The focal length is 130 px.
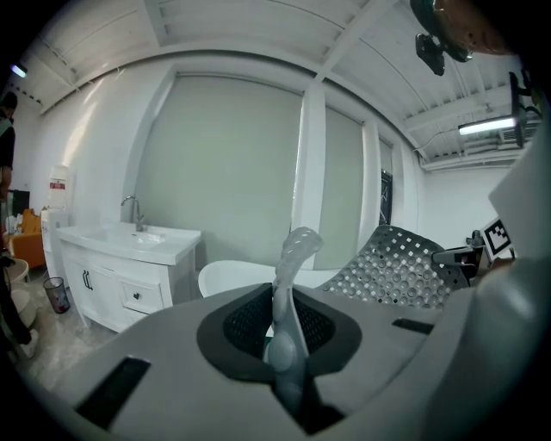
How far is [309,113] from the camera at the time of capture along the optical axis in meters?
1.115

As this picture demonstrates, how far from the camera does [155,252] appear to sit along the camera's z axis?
17.63 inches

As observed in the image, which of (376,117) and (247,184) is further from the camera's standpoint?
(376,117)

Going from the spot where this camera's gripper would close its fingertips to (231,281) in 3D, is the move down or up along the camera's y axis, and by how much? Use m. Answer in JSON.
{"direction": "down", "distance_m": 0.381}

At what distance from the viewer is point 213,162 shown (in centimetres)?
104.4

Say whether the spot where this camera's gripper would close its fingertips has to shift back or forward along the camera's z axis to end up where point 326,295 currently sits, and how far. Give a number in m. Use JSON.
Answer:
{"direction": "back", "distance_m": 0.036}

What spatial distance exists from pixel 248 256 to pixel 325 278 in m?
0.779

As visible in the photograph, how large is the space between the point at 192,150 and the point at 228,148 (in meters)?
0.334

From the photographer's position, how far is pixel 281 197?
1258 millimetres

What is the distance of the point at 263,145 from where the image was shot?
1.162 m

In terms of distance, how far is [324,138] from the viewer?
1.172 m

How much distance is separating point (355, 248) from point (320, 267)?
1.934 ft

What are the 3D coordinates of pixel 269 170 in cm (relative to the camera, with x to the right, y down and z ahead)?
(-5.7, -48.1, 119.8)

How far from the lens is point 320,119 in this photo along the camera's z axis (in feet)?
3.775

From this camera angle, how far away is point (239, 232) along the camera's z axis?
1.164 metres

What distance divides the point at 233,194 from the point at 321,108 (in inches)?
53.46

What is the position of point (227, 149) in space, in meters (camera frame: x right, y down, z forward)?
(-0.433, -0.651, 1.071)

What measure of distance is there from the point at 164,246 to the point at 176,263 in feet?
0.533

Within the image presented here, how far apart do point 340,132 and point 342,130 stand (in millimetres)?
54

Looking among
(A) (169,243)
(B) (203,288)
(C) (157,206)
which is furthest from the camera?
(C) (157,206)

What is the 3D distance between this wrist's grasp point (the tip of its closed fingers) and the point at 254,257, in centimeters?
116.9

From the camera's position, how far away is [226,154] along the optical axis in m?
1.073

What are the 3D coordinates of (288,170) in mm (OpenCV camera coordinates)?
(139, -506, 1257)

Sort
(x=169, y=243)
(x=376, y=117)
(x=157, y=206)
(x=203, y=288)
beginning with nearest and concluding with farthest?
(x=203, y=288) < (x=169, y=243) < (x=157, y=206) < (x=376, y=117)

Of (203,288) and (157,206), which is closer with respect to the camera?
(203,288)

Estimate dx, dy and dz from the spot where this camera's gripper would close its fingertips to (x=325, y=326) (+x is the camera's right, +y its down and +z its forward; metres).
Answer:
(0.018, 0.002, -0.055)

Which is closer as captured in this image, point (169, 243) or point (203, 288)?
point (203, 288)
